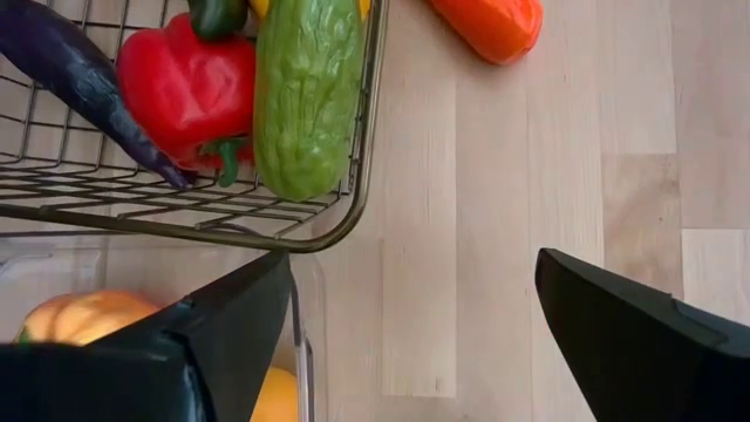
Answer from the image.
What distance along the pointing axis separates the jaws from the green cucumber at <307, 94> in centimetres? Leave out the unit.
8.8
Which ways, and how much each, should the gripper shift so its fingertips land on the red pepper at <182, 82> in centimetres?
left 11.0, then up 5.0, then forward 11.1
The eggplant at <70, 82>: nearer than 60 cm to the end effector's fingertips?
Yes.
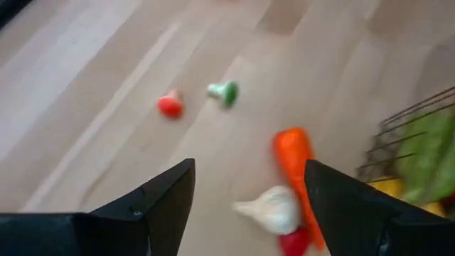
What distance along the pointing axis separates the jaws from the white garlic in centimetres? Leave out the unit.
8.7
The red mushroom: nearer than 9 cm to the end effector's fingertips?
No.
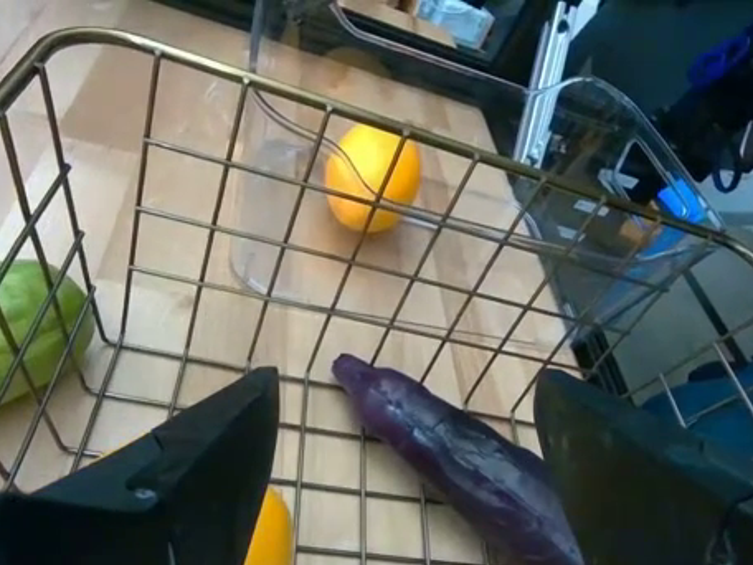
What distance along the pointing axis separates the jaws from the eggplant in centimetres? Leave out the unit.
9.9
